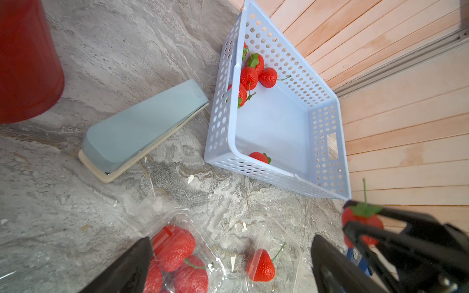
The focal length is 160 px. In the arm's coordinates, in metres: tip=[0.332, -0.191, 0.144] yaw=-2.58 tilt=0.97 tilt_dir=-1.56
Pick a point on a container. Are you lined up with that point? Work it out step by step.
Container: at (287, 124)
Going straight down, the gripper lands at: (172, 227)
Error right in the picture ≈ 0.268 m
Error up in the picture ≈ 0.197 m
Picture right, in the arm's axes = (cos(yaw), sin(yaw)) = (cos(-2.58), sin(-2.58)) = (-0.846, -0.533)
Picture up, in the arm's axes = (-sin(yaw), cos(yaw)) = (0.533, -0.846)
Move = error right × picture right + error up × picture up = 0.268 × (-0.846, -0.533) + 0.197 × (0.533, -0.846) = (-0.122, -0.310) m
Goal = tip + move = (0.332, -0.191) + (-0.122, -0.310) = (0.210, -0.501) m
Distance to move = √((-0.122)² + (-0.310)²) = 0.333 m
Lined up (within 0.02 m)? 0.333 ≥ 0.02, so no
